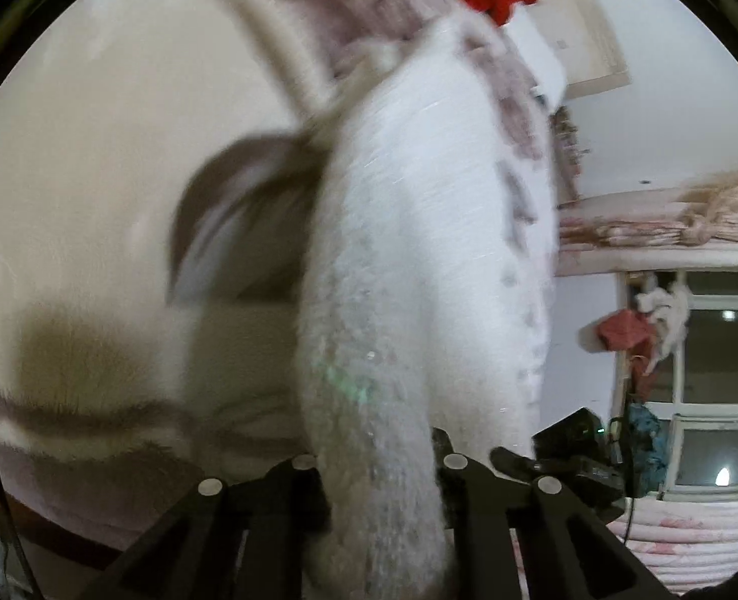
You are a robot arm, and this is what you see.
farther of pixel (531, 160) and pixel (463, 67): pixel (531, 160)
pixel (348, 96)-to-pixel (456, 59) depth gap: 0.060 m
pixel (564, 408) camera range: 1.008 m
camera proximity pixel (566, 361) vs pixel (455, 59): pixel (455, 59)
